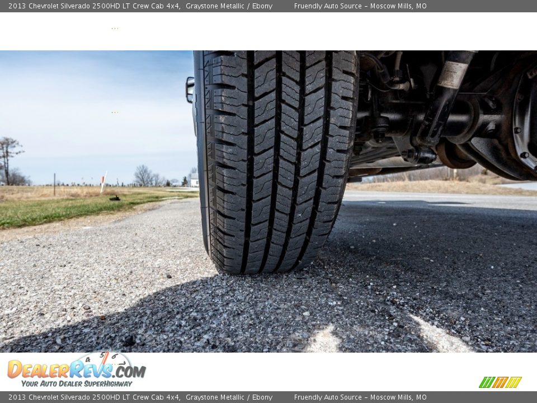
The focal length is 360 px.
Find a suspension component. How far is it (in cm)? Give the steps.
Position in the image: (444, 97)
Edges: (424, 145), (463, 50)
Apparent size = sqrt((463 - 424)^2 + (145 - 50)^2) = 103 px
Real size: about 19.1 cm
Distance from the camera = focal length * real size / apparent size = 360 * 19.1 / 103 = 66.8 cm
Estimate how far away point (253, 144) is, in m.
0.590
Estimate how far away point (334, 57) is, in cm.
57.2
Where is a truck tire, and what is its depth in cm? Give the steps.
Position in the image: (273, 153)
Edges: (256, 272), (286, 52)
Apparent size = sqrt((286 - 256)^2 + (272 - 52)^2) = 222 px
Real size: about 36.9 cm
Distance from the camera = focal length * real size / apparent size = 360 * 36.9 / 222 = 59.8 cm
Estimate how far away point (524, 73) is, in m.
0.752
